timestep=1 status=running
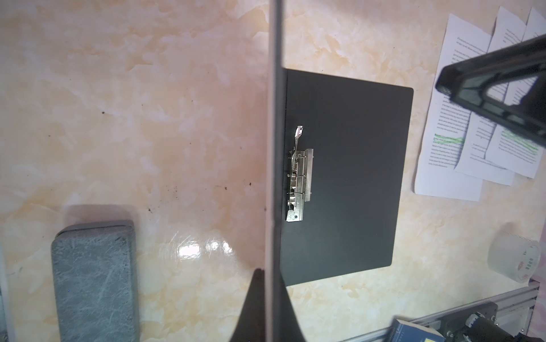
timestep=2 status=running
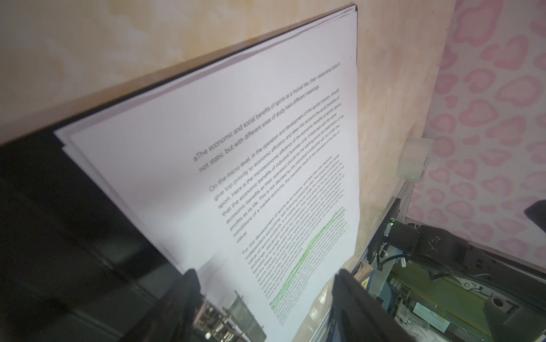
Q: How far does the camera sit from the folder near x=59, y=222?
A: 6.9 cm
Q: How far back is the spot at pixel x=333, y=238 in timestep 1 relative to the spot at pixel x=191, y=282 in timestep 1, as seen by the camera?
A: 5.7 cm
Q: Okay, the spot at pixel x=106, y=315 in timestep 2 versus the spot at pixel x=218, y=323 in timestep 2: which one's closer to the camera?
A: the spot at pixel x=106, y=315 in timestep 2
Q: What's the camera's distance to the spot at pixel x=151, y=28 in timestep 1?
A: 21.1 cm
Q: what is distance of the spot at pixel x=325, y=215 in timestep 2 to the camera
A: 22.6 cm
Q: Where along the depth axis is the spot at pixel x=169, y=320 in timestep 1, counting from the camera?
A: 26.3 cm
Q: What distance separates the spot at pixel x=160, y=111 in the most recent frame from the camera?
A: 8.2 cm
